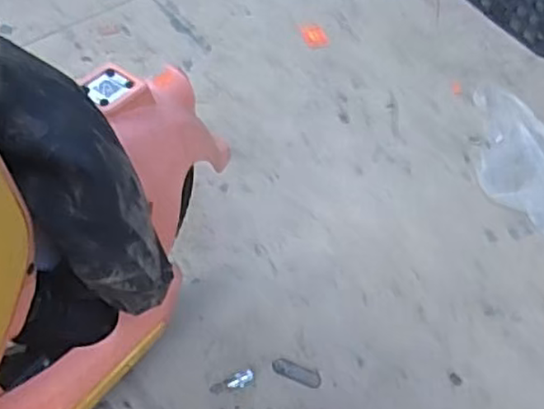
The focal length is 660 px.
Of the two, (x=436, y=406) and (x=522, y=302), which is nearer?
(x=436, y=406)

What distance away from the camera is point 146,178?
65.4cm

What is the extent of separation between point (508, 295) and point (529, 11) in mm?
699

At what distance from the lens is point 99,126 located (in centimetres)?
50.3

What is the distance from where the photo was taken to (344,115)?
1.248 m

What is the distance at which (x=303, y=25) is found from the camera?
142.7 centimetres

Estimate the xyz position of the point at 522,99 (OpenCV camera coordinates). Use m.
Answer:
(0.489, -0.205, 1.268)

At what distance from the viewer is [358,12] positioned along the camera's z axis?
4.777 ft

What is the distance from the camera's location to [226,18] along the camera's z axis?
144.9 cm

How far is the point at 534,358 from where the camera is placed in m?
0.930

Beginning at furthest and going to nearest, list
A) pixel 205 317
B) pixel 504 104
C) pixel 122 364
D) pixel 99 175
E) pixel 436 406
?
pixel 504 104
pixel 205 317
pixel 436 406
pixel 122 364
pixel 99 175

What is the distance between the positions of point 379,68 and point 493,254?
1.578 feet

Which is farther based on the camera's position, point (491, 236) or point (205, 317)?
point (491, 236)

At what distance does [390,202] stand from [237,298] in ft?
1.021

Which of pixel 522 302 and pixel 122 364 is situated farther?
pixel 522 302

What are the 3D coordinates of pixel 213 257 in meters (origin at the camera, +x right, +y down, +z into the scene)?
(-0.093, 0.084, 1.043)

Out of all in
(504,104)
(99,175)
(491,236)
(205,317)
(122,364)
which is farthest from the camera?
(504,104)

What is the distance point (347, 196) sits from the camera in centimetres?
111.2

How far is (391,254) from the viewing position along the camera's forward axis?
1.043 metres

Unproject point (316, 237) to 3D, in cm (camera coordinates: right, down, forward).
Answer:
(7.3, 5.3, 106.6)

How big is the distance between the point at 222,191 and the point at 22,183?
64.2cm

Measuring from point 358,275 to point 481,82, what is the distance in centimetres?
53.7

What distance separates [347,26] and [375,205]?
507 millimetres
